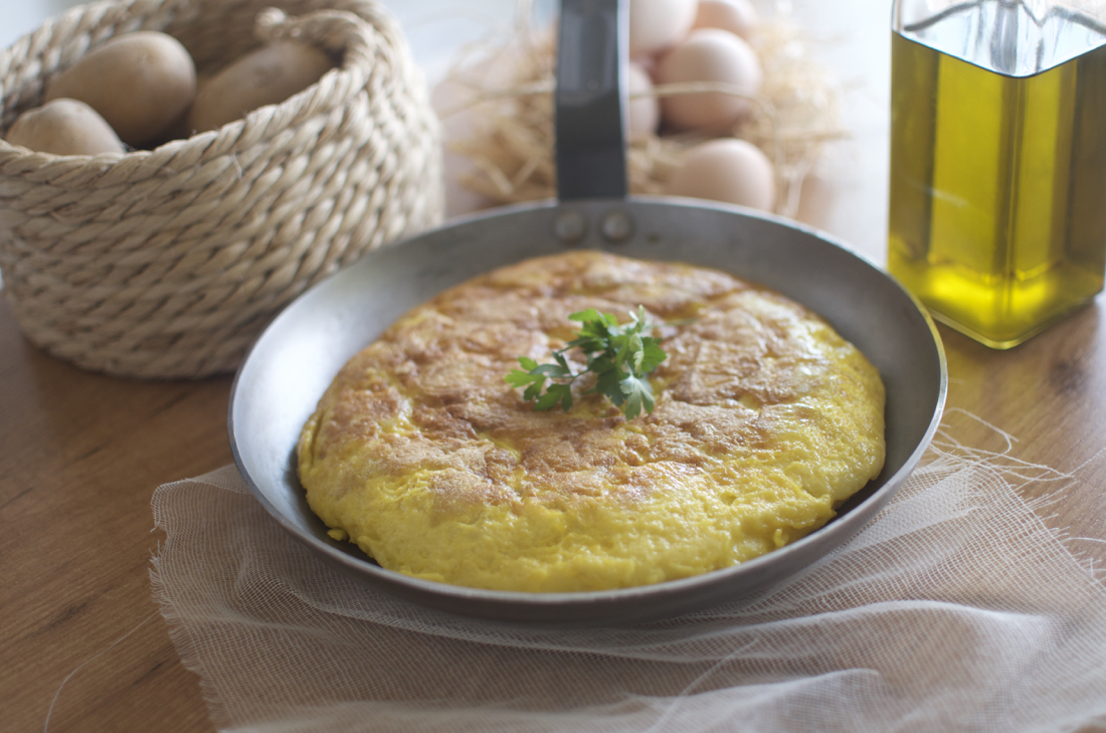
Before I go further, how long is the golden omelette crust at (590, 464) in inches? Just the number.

9

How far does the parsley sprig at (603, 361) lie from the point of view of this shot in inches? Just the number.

20

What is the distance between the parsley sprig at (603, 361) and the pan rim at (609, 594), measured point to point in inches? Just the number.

5

